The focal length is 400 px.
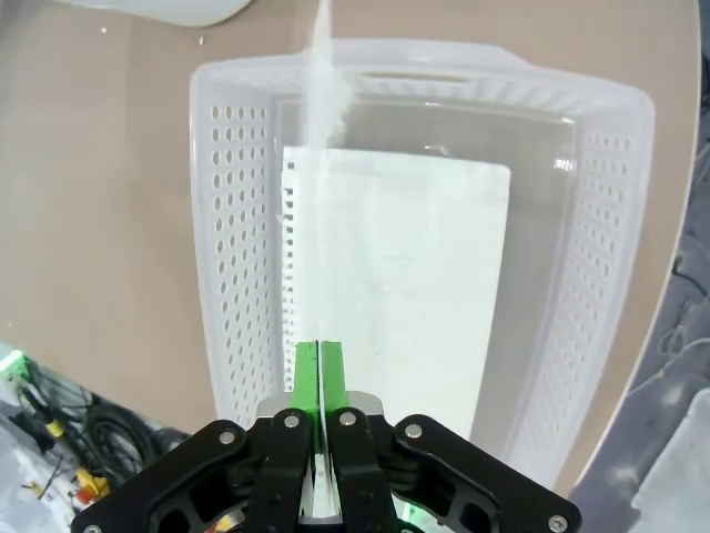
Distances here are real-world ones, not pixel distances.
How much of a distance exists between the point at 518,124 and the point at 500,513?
0.20 metres

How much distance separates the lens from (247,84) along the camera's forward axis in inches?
7.83

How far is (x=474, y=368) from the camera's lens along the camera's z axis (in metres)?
0.27

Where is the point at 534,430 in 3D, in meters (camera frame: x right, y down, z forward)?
(0.125, 0.108, 0.248)

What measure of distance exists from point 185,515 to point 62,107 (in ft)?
1.22

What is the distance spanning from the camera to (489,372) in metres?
0.27

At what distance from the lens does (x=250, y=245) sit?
24.3 cm

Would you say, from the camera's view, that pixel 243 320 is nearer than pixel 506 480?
No

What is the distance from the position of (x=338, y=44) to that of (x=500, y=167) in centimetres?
12.0

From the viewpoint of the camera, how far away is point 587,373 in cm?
17.8

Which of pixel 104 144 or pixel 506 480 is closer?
pixel 506 480

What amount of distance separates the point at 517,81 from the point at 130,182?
28.8cm

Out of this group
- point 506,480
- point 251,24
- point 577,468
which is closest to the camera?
point 506,480

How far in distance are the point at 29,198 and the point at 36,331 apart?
0.592 feet

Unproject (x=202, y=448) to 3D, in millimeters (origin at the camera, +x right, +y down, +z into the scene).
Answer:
(-39, 43, 90)

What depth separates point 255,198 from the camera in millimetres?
241

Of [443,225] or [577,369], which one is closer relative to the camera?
[577,369]

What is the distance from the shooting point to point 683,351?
41.92 inches

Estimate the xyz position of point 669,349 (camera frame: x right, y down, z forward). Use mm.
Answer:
(1095, 255, 1084)

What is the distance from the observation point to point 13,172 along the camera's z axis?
1.055ft

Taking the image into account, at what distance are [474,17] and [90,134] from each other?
0.31m

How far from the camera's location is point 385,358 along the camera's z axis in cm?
28.0

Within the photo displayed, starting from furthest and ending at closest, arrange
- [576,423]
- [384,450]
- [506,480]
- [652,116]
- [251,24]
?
[251,24]
[576,423]
[652,116]
[384,450]
[506,480]
